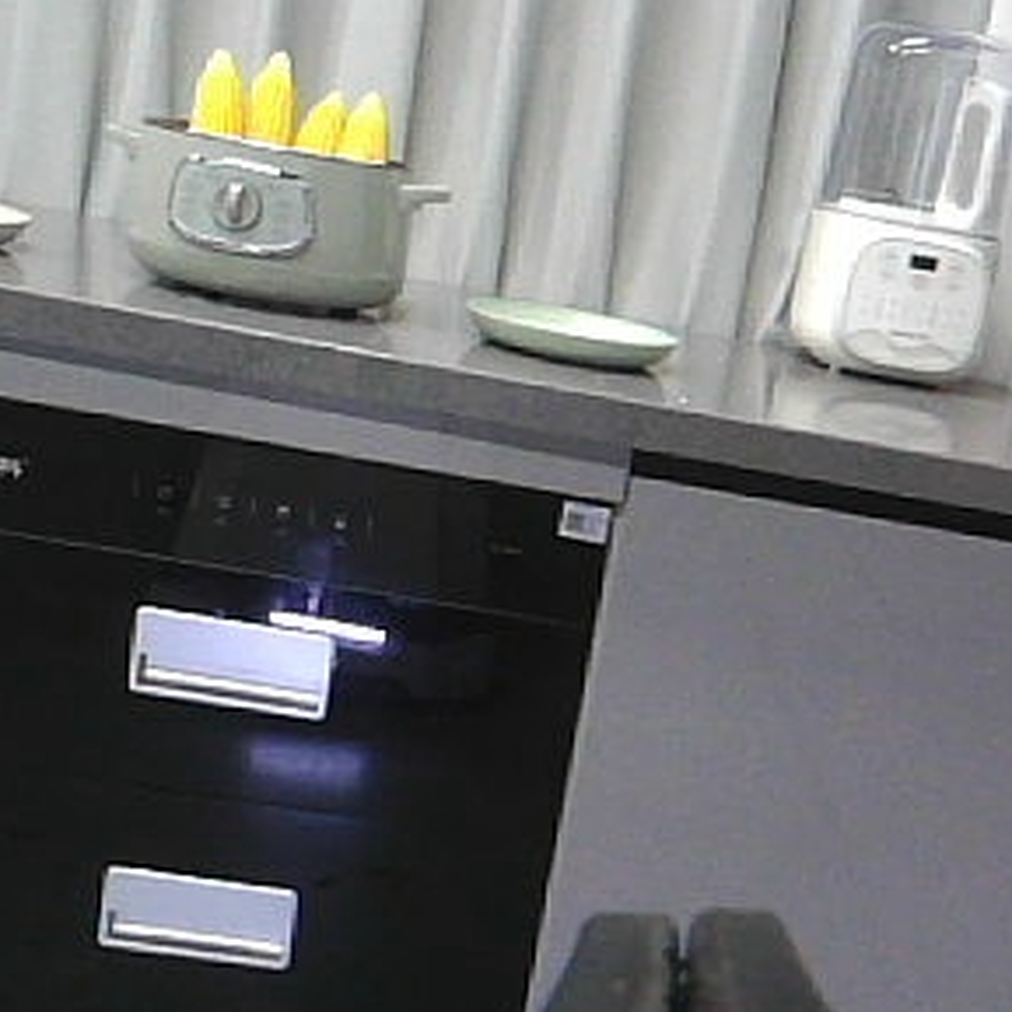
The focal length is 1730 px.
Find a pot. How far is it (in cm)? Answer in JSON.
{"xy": [243, 218], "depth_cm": 144.7}
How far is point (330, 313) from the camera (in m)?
1.55
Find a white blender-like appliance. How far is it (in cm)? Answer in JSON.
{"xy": [905, 229], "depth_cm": 181.0}
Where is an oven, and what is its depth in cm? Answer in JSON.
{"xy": [225, 709], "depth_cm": 147.4}
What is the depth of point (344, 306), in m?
1.53
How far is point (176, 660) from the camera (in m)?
1.46
